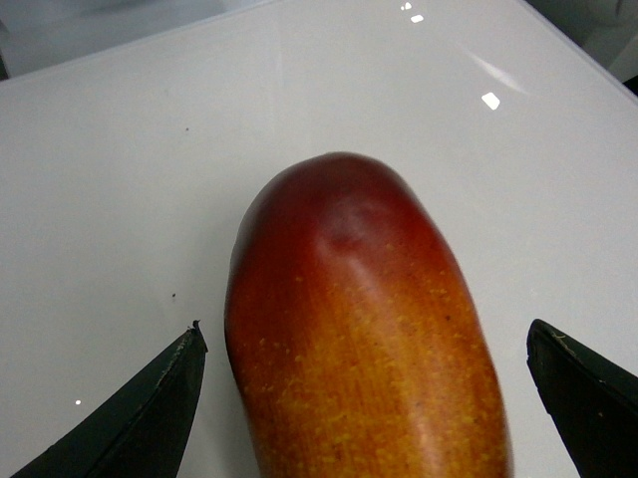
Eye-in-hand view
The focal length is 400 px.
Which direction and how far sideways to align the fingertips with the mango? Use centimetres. left by 0.3
